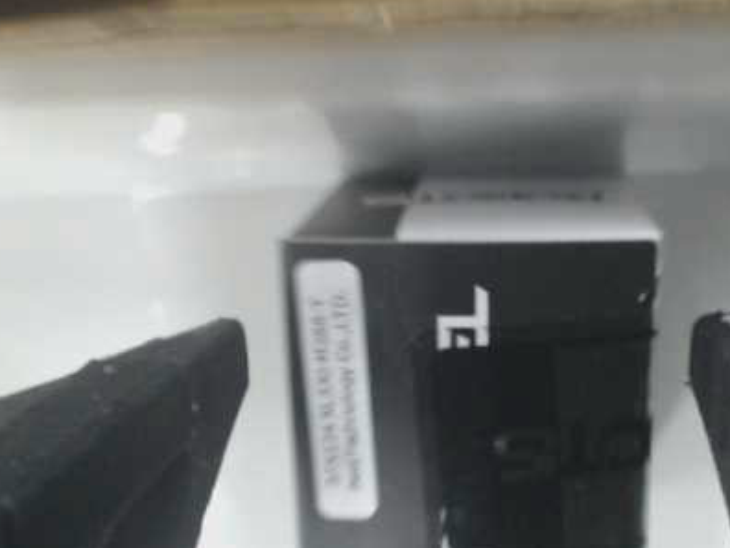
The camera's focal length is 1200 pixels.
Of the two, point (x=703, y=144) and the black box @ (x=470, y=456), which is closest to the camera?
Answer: black box @ (x=470, y=456)
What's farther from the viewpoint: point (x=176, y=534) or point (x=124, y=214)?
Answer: point (x=124, y=214)
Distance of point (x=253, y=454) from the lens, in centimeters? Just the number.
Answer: 21.7
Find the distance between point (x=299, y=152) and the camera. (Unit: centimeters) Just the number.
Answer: 20.1
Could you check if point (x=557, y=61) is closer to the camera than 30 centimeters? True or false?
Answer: True.
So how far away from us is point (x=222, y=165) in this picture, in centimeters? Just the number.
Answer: 20.3
